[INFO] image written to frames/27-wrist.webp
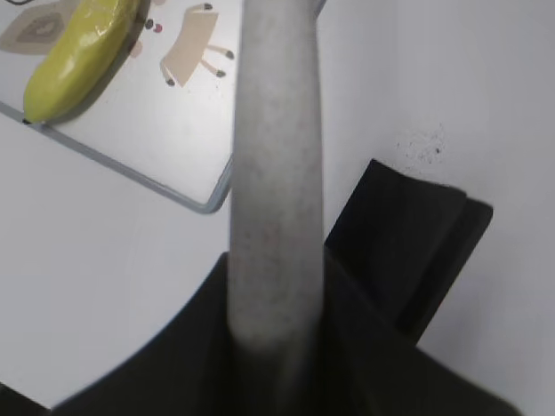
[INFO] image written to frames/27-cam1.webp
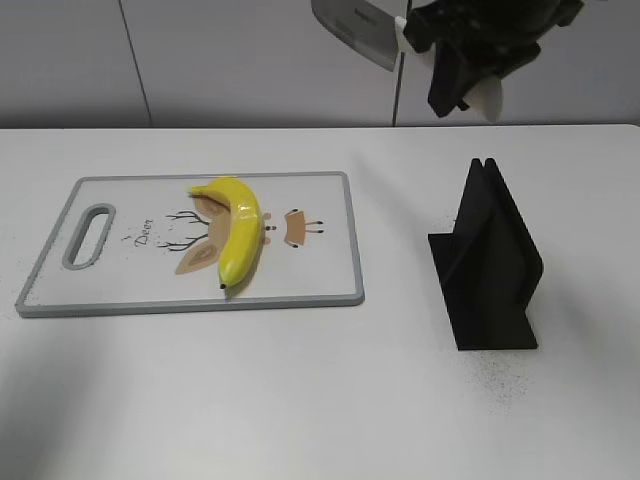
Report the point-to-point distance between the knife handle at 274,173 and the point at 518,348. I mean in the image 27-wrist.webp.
337 millimetres
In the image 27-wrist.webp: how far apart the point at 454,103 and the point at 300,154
273 millimetres
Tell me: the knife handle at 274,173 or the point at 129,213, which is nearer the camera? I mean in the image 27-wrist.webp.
the knife handle at 274,173
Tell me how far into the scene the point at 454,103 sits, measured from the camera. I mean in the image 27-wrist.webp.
317 millimetres
